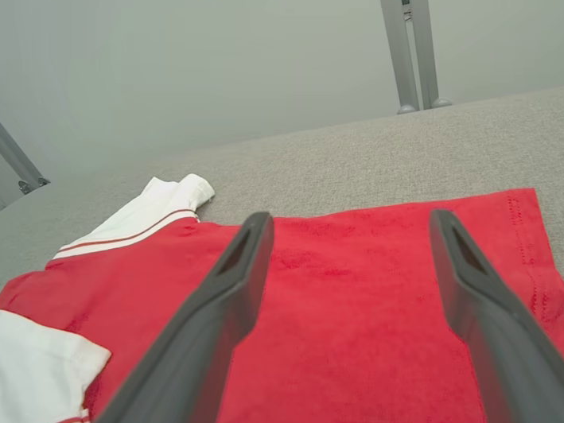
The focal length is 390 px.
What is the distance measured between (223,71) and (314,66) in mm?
191

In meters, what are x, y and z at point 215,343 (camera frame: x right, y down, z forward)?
(-0.012, 0.024, 0.076)

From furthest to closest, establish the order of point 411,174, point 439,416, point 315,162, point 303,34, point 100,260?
point 303,34
point 315,162
point 100,260
point 411,174
point 439,416

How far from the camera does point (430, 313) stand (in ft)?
0.692

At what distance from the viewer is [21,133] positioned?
106.1 cm

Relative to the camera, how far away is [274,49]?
749 millimetres

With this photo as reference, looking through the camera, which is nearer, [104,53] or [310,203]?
[310,203]

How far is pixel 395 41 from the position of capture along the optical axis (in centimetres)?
68.2

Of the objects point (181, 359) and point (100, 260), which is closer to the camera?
point (181, 359)

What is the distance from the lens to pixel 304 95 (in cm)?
79.0

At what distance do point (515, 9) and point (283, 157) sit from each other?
49.9cm

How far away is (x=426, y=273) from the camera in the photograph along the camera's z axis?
23.0cm

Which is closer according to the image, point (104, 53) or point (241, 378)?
point (241, 378)

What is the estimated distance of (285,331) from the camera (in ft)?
0.802

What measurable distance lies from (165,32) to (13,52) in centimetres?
37.8

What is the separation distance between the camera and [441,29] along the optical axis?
0.650 meters

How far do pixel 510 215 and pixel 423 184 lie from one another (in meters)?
0.084

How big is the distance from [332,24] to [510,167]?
510mm

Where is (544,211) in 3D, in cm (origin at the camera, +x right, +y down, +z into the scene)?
(18.0, 0.1, 24.8)

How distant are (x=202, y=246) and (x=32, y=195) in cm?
45.6

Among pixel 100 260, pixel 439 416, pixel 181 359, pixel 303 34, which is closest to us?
pixel 181 359

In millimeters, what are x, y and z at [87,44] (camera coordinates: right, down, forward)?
(-401, -349, 849)

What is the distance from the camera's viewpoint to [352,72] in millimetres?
736
